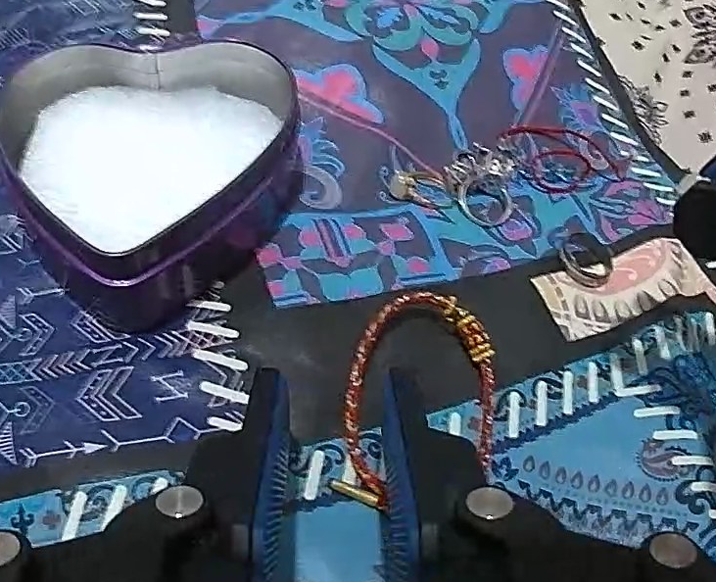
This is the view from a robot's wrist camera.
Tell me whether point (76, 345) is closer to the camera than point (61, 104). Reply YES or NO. YES
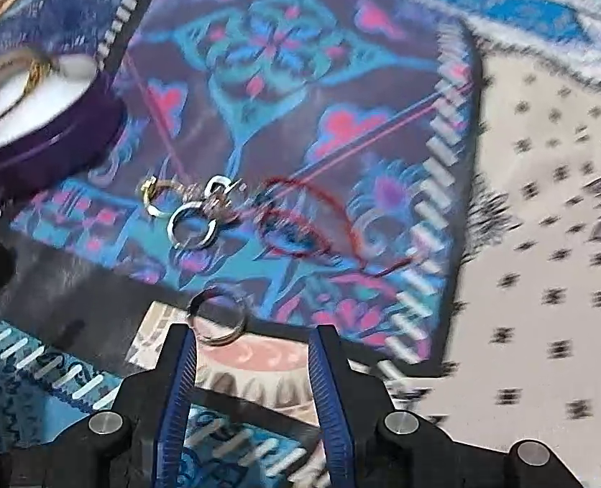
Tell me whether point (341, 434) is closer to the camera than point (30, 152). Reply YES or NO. YES
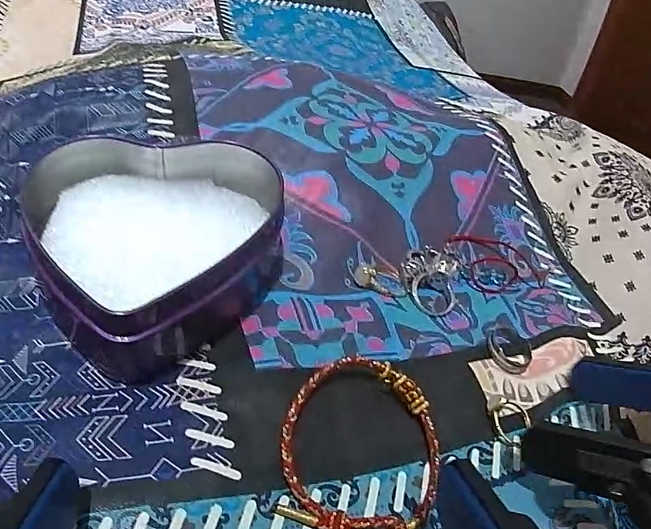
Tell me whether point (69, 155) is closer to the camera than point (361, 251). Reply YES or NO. YES
